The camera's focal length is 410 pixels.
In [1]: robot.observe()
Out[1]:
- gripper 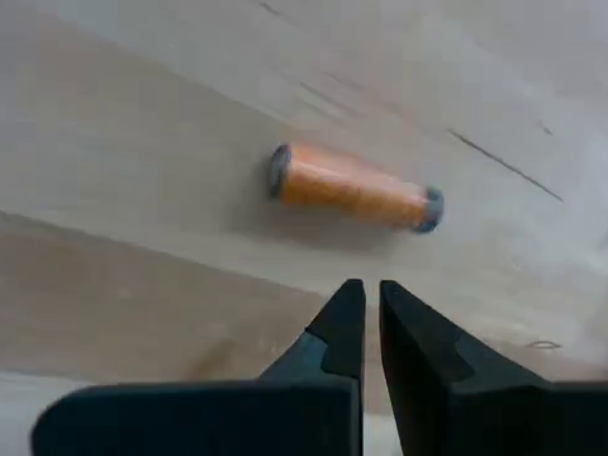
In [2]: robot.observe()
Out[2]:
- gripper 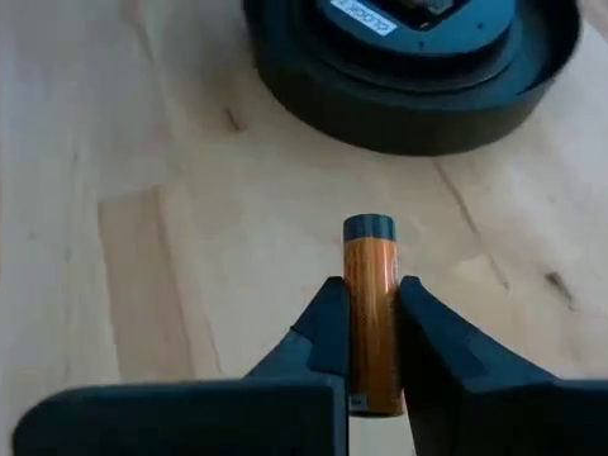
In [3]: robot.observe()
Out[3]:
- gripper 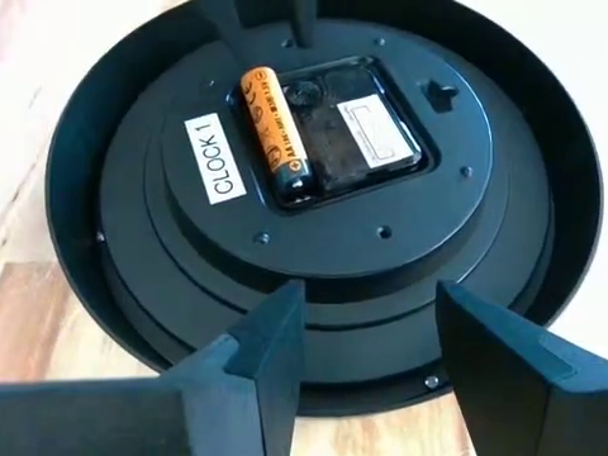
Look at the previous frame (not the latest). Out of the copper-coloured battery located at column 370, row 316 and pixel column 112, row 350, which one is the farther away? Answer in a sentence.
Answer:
For the copper-coloured battery located at column 370, row 316 versus pixel column 112, row 350, the deeper object is pixel column 112, row 350.
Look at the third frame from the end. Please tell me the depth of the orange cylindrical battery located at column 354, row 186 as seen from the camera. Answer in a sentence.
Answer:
The orange cylindrical battery located at column 354, row 186 sits 4.7 inches from the camera.
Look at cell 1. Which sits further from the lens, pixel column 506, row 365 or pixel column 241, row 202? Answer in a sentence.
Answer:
When pixel column 241, row 202 and pixel column 506, row 365 are compared by camera distance, the farther is pixel column 241, row 202.
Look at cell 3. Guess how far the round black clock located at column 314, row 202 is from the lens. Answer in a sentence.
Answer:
The distance between the lens and the round black clock located at column 314, row 202 is 5.7 inches.
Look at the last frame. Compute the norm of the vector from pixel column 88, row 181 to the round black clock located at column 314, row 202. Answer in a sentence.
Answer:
The distance of pixel column 88, row 181 from the round black clock located at column 314, row 202 is about 3.5 inches.
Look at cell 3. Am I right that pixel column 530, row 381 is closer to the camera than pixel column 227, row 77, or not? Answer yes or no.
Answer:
yes
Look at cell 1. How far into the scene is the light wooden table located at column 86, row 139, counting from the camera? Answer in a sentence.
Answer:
In camera coordinates, the light wooden table located at column 86, row 139 has a depth of 4.0 inches.
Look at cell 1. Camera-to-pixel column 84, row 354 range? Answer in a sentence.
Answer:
Seen from the camera, pixel column 84, row 354 lies at a depth of 4.8 inches.
